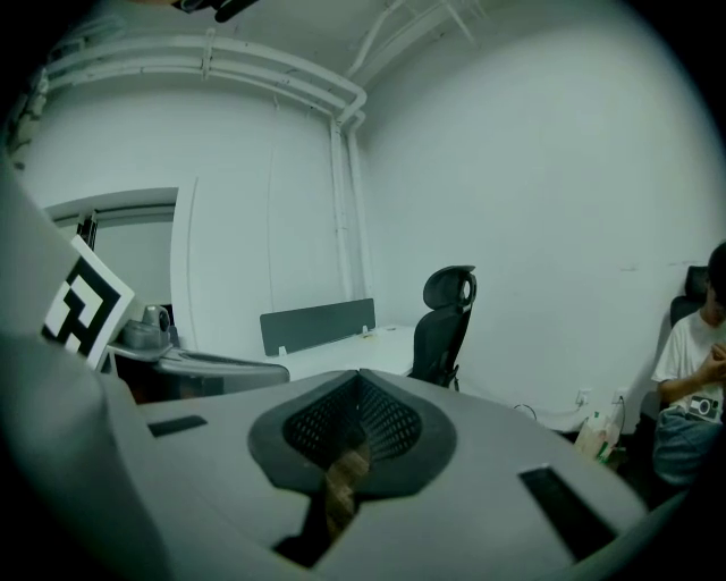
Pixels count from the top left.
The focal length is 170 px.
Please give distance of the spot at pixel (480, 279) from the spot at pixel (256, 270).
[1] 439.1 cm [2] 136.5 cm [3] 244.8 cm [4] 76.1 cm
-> 2
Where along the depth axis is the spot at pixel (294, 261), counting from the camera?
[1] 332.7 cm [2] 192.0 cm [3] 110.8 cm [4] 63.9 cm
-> 3
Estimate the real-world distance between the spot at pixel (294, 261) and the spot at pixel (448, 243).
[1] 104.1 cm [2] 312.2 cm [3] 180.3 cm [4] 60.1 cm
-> 1
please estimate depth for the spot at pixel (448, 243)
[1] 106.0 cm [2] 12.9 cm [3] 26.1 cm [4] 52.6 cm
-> 1
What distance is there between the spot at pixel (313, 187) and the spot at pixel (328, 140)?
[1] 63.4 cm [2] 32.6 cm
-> 1
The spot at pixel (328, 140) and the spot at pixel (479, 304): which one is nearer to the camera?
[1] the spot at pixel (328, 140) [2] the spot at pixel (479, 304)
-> 2
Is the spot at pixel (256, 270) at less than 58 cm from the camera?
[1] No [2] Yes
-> 1
